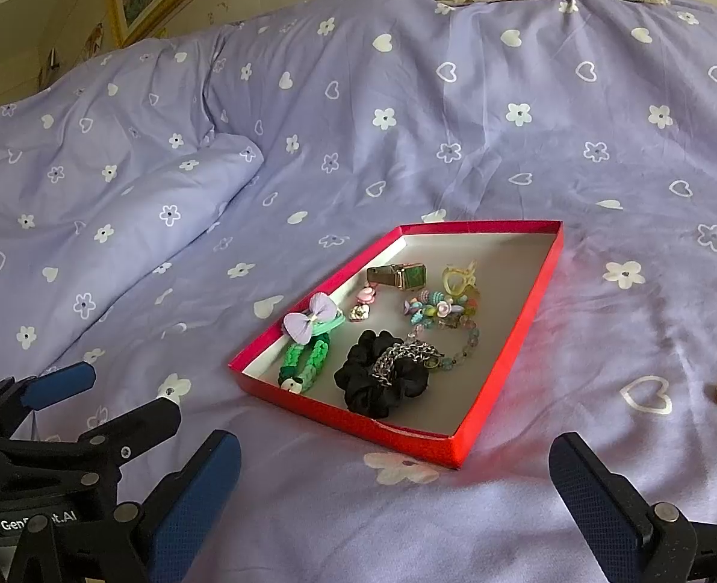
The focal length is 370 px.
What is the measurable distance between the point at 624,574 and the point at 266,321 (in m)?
0.37

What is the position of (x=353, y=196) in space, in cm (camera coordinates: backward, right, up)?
(-62.9, -1.0, 16.4)

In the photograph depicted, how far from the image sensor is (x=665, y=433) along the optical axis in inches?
5.47

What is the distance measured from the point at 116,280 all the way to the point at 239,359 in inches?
17.23

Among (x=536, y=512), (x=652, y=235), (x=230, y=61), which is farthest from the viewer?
(x=230, y=61)

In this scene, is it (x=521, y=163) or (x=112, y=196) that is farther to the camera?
(x=112, y=196)

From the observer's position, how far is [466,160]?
56.6 centimetres

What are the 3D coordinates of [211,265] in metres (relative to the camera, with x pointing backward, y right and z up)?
(-0.583, -0.244, 0.047)

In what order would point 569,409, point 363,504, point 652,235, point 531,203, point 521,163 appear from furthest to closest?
point 521,163 > point 531,203 > point 652,235 > point 569,409 > point 363,504

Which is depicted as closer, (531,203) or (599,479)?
(599,479)

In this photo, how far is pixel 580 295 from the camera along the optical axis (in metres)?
0.27

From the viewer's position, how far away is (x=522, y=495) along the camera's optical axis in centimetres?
13.7

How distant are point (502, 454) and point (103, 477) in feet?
0.61

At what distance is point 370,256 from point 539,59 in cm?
45.9

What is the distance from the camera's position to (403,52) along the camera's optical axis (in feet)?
1.86

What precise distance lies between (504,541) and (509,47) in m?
0.68

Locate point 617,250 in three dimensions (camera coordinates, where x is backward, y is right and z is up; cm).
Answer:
(-30.6, 25.8, 4.8)

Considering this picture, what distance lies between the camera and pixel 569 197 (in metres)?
0.41

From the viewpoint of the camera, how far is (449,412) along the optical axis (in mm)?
211

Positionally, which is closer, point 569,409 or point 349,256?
point 569,409

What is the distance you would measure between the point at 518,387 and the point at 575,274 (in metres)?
0.15

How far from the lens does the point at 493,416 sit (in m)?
0.20

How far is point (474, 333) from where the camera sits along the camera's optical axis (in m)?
0.26
